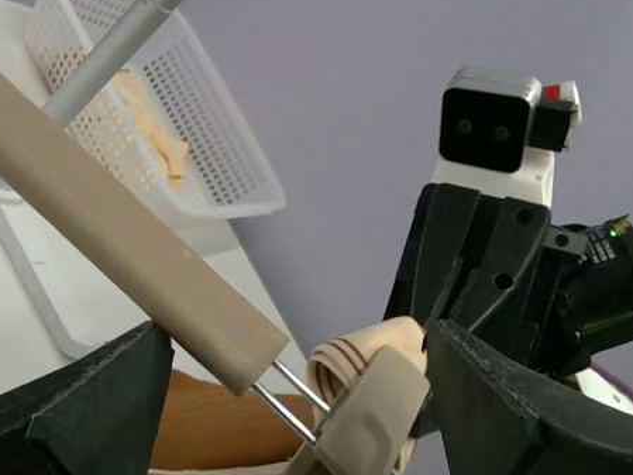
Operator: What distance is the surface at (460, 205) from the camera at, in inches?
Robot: Roughly 9.9 inches.
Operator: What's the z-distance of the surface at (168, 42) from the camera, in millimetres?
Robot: The camera is 830 millimetres from the surface at (168, 42).
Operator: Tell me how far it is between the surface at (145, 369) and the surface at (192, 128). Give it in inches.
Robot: Roughly 29.2 inches in a straight line.
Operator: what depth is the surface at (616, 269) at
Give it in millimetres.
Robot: The camera is 284 millimetres from the surface at (616, 269).
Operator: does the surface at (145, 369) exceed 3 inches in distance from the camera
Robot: yes
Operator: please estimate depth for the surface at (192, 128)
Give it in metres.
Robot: 0.831 metres from the camera.
